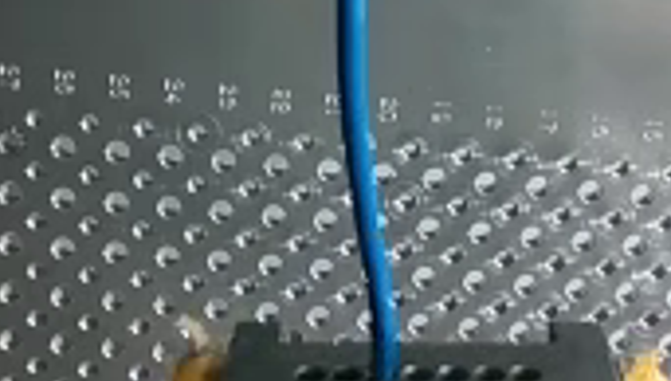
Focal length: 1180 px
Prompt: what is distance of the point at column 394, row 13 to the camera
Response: 430 millimetres

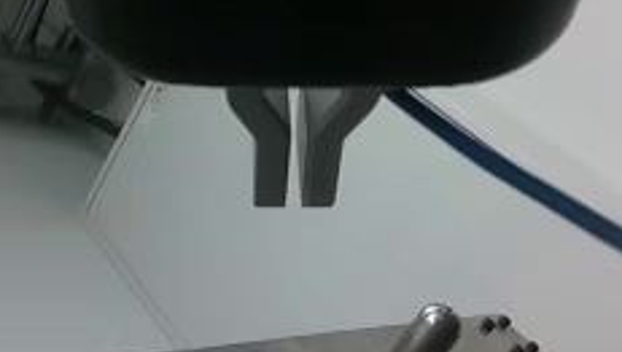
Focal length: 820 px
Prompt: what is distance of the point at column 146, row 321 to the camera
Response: 1580 millimetres

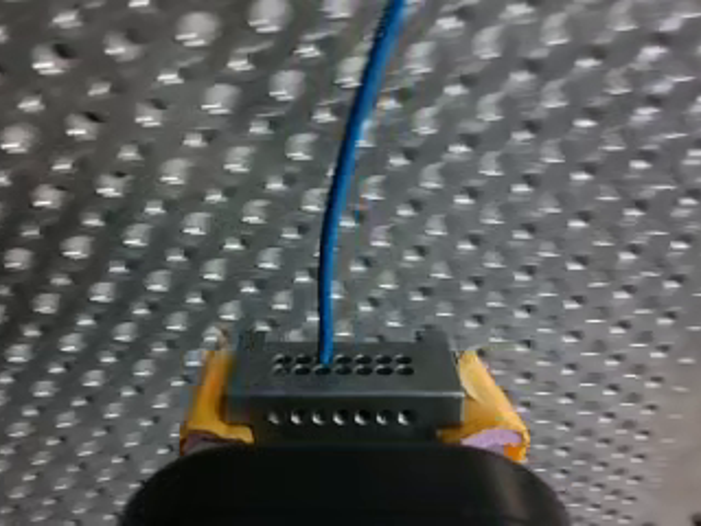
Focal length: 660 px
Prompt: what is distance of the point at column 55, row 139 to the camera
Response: 191 millimetres

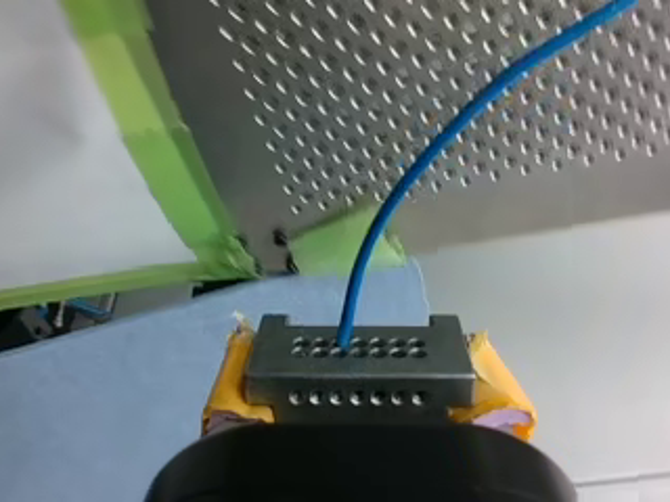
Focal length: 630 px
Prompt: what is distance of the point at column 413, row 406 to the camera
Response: 112 millimetres

